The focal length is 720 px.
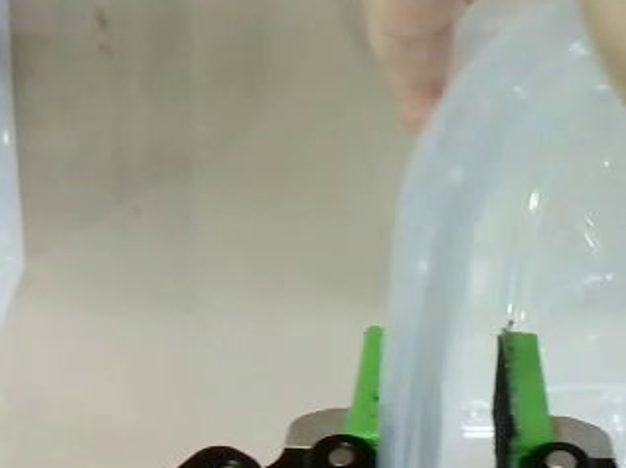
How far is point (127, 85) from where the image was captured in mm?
309

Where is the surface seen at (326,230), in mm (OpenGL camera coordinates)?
(6, 2, -337)

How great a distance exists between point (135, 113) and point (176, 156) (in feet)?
0.09

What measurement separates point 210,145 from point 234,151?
11mm

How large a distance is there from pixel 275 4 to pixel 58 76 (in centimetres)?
10.6

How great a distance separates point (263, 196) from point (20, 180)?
12.4 centimetres

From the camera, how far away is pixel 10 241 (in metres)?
0.35

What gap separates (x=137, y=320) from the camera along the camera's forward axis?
14.73 inches

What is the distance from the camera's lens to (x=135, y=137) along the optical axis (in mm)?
322

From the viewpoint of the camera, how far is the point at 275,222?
33.8 centimetres

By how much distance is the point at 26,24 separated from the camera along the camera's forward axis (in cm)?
29.8

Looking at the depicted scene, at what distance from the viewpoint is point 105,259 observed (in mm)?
357

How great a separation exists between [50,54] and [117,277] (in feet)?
0.39

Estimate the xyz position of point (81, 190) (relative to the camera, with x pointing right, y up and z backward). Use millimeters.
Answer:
(-113, 20, -338)

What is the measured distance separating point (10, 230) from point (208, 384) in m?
0.14

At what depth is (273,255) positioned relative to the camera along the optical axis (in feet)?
1.14

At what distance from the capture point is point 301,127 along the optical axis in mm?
313

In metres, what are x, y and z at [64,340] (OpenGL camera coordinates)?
(-0.141, -0.060, -0.387)
